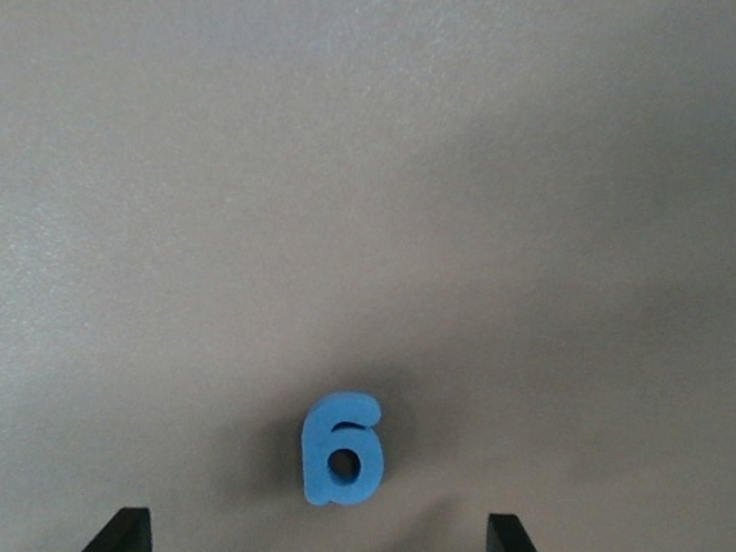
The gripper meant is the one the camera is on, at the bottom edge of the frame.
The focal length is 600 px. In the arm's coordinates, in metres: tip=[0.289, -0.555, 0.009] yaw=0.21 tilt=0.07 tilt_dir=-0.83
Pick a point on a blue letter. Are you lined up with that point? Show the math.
Blue letter: pixel (340, 442)
Going straight down, the gripper lands at: (321, 509)
Offset right in the image: about 0.006 m
Offset up in the image: about 0.025 m
Image right, in the arm's axes = (cos(yaw), sin(yaw)) = (cos(0.21), sin(0.21)) = (0.978, 0.208)
Image up, in the arm's axes = (-sin(yaw), cos(yaw)) = (-0.208, 0.978)
Move = offset right * image right + offset up * image up = 0.006 * (0.978, 0.208) + 0.025 * (-0.208, 0.978) = (0.001, 0.026) m
Target = tip + move = (0.289, -0.555) + (0.001, 0.026) = (0.290, -0.529) m
Distance to move = sqrt(0.001^2 + 0.026^2) = 0.026 m
Lined up (within 0.02 m)? 0.026 >= 0.02, so no
